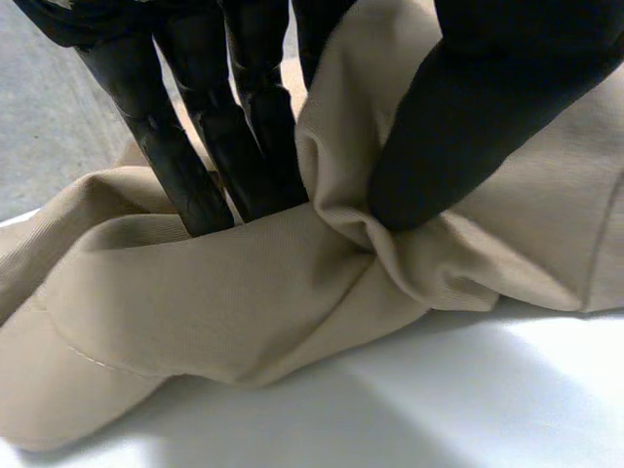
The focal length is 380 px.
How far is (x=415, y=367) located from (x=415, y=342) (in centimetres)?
1.8

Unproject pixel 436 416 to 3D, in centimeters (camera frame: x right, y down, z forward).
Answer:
(7.2, 10.5, 22.2)

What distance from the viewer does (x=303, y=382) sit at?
0.245 m

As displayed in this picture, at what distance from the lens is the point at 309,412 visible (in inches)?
9.08

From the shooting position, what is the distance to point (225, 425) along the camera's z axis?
22.9cm

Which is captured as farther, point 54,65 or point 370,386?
point 54,65

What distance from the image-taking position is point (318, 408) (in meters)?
0.232

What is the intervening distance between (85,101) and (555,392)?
0.630 m

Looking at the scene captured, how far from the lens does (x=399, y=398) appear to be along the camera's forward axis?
0.232m

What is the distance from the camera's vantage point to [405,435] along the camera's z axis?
216 mm

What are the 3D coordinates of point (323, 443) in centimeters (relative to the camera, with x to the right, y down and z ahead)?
(0.6, 11.8, 21.7)

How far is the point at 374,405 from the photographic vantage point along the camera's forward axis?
23.1cm

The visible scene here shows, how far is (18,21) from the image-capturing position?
48.0cm

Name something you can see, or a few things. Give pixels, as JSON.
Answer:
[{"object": "tan cloth", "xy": [245, 293]}]

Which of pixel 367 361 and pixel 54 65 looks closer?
pixel 367 361

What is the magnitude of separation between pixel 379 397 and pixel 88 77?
22.36 inches

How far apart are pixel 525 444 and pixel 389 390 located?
0.077 meters
